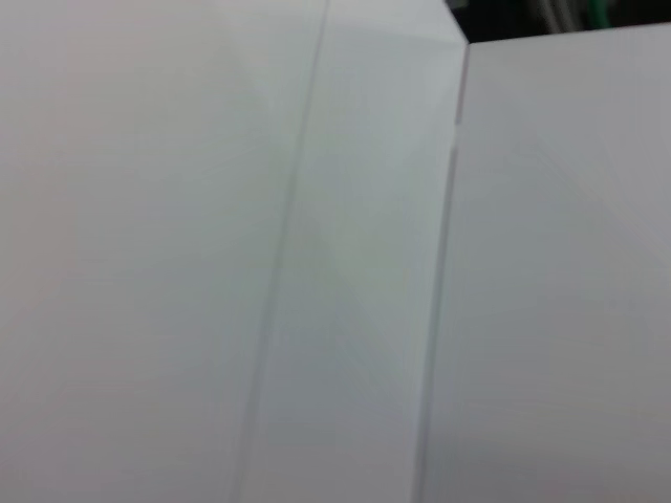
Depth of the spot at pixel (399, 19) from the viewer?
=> Roughly 89.7 cm.
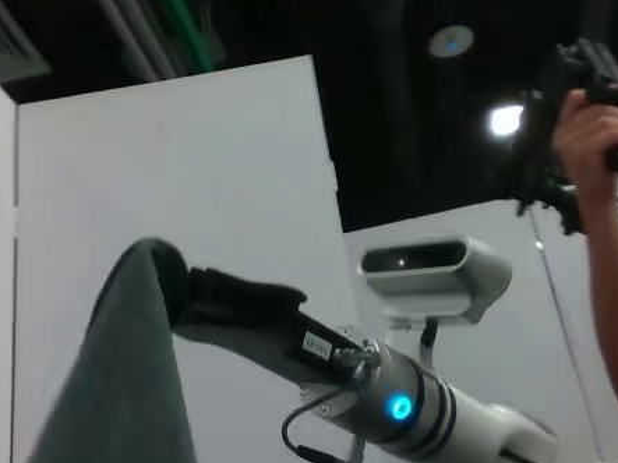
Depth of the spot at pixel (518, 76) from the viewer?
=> Roughly 445.0 cm.
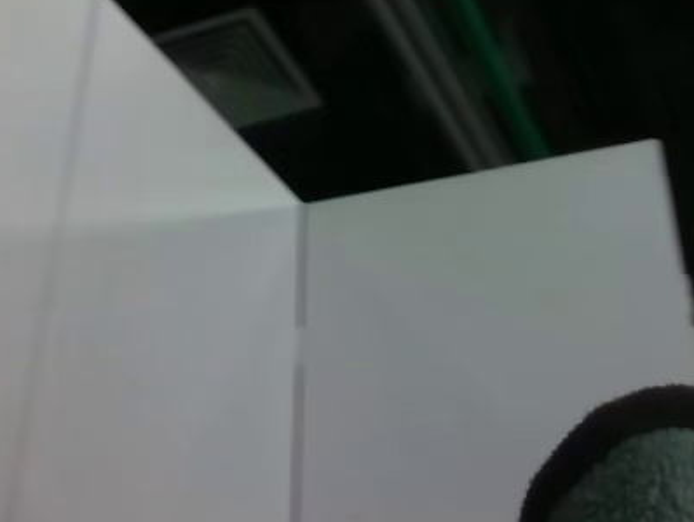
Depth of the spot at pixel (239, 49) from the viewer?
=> Roughly 305.1 cm.
